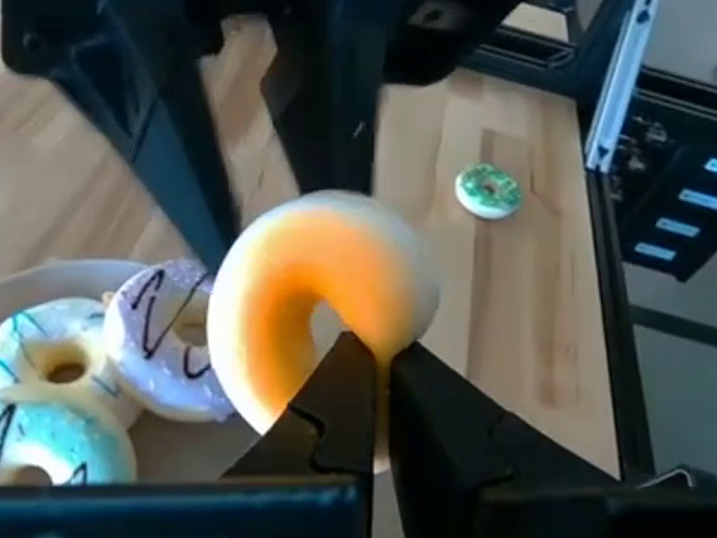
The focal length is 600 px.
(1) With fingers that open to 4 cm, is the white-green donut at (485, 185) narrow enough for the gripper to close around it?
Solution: no
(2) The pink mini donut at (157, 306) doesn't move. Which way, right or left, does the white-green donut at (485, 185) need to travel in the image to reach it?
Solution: left
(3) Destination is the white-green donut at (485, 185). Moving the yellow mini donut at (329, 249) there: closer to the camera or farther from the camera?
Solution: farther
